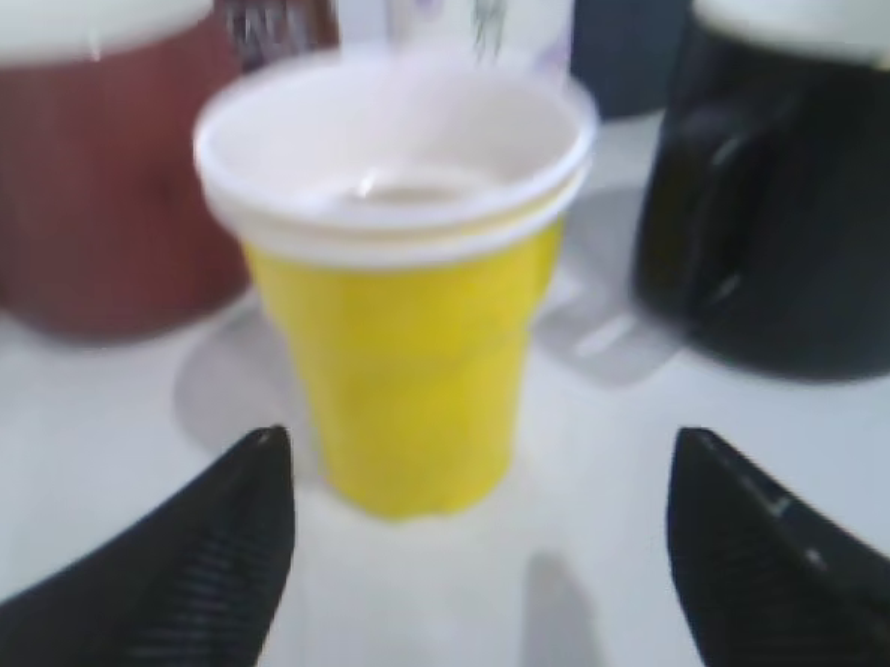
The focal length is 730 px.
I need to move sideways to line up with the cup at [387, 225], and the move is 1.5 cm left.
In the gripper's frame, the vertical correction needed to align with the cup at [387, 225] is 3.8 cm up.
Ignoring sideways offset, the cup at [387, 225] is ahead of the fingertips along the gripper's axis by 1.5 cm.
